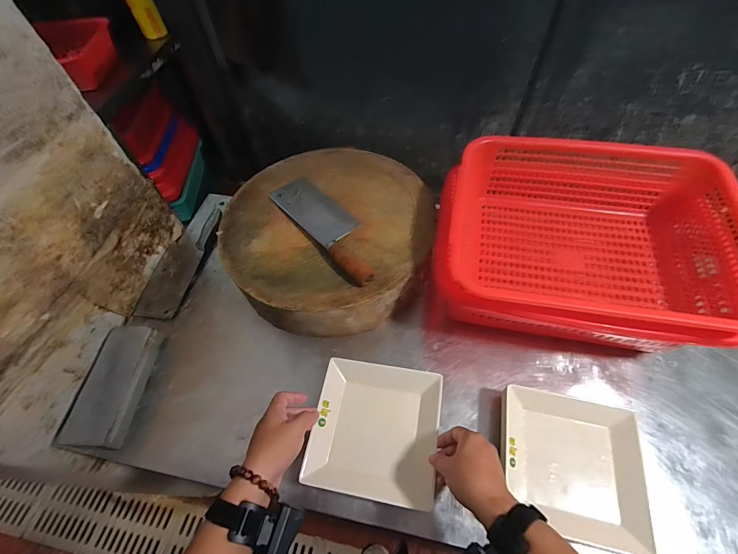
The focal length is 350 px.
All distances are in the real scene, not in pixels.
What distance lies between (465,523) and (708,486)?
0.360 meters

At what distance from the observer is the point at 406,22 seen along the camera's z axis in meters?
1.359

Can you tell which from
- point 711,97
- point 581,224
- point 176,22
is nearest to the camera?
point 581,224

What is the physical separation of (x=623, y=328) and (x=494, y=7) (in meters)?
1.209

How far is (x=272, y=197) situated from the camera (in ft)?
2.351

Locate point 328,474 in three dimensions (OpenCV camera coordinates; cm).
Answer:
(-5.8, 28.6, 50.9)

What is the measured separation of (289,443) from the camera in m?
0.427

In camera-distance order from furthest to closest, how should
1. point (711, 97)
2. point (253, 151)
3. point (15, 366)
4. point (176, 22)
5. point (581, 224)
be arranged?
point (253, 151), point (176, 22), point (711, 97), point (581, 224), point (15, 366)

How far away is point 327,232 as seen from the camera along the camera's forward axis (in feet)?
2.208

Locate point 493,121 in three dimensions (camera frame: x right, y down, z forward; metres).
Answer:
(0.535, -0.670, 1.513)

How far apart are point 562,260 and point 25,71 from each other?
907 mm

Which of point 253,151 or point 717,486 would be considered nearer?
point 717,486

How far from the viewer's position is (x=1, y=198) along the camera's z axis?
1.612ft

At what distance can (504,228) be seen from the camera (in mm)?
708

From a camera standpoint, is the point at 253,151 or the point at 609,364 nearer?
the point at 609,364

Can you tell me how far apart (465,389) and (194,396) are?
18.82 inches

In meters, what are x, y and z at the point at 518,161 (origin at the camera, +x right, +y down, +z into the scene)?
(0.290, -0.223, 0.682)

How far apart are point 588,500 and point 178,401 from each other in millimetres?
660

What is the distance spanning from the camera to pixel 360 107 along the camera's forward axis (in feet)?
5.388

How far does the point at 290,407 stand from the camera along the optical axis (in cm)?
51.0

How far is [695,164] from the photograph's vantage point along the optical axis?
595 mm

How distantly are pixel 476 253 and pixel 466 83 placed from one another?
1106 millimetres

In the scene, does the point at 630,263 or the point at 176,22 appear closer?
the point at 630,263
